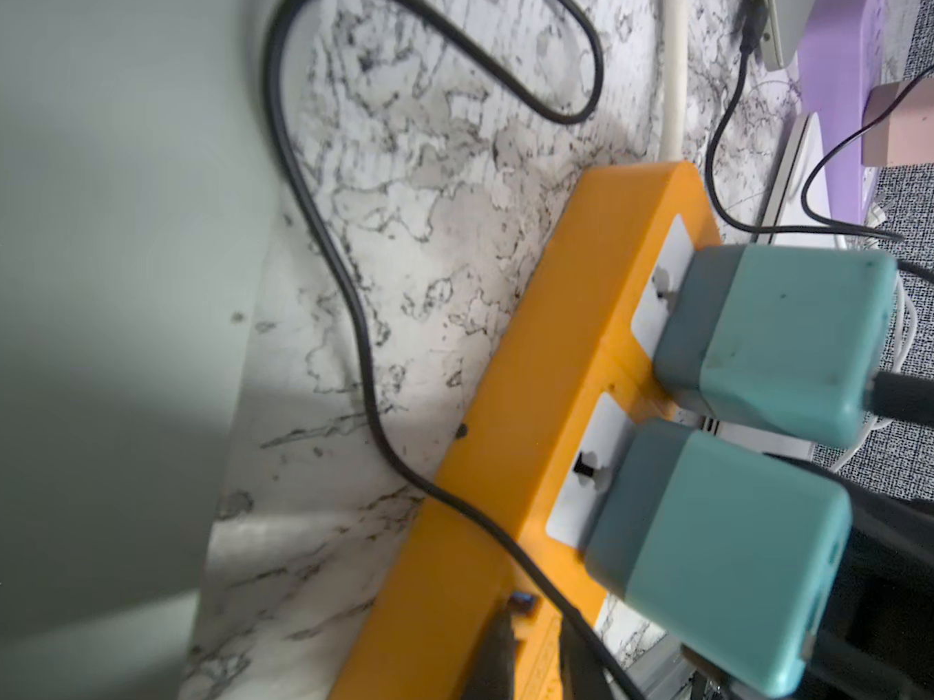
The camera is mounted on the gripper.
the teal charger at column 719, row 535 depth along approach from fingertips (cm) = 0.9
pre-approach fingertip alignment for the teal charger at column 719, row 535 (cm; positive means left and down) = -4.1, -1.6
